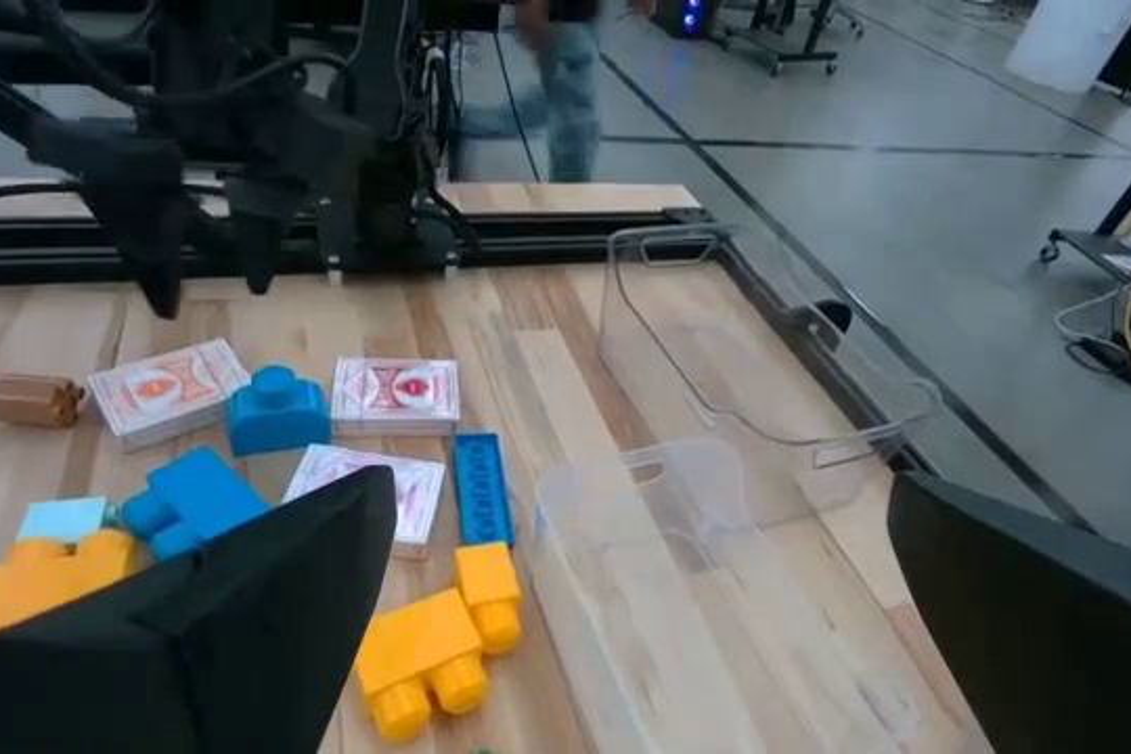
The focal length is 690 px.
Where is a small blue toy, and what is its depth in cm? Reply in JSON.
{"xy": [277, 407], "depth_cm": 45.3}
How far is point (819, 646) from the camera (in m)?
0.437
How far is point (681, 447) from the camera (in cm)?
44.7
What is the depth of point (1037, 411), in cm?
223.7
